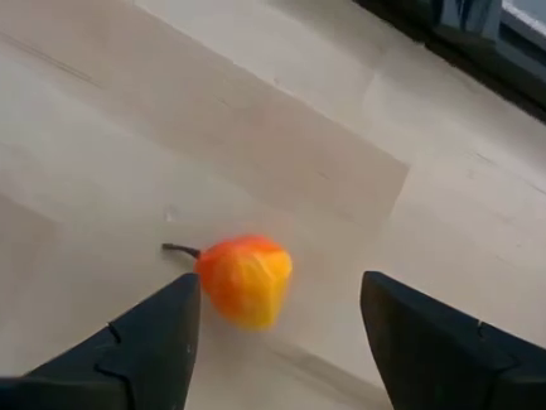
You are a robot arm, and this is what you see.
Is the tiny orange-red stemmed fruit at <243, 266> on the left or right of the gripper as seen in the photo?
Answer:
left
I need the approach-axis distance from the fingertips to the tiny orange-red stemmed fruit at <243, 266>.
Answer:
about 2.5 centimeters
